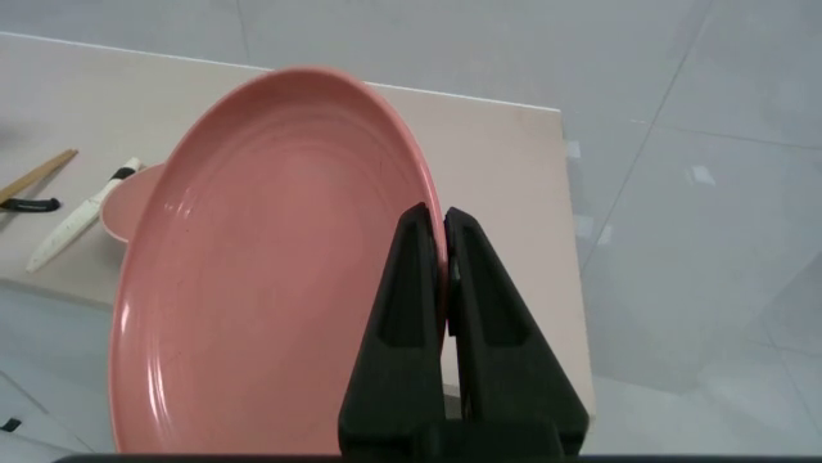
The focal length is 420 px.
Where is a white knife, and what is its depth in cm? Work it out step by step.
Pixel: (84, 214)
Opposite edges: (26, 269), (141, 162)
Apparent size = √((141 - 26)² + (269 - 162)²) = 157 px
Actual size ≈ 18.4 cm
Depth = focal length · actual size / apparent size = 420 · 18.4 / 157 = 49.2 cm
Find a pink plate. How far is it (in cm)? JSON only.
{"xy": [123, 205], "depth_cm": 41.9}
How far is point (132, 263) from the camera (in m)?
0.185
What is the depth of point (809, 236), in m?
0.811
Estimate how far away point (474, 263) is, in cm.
9.8
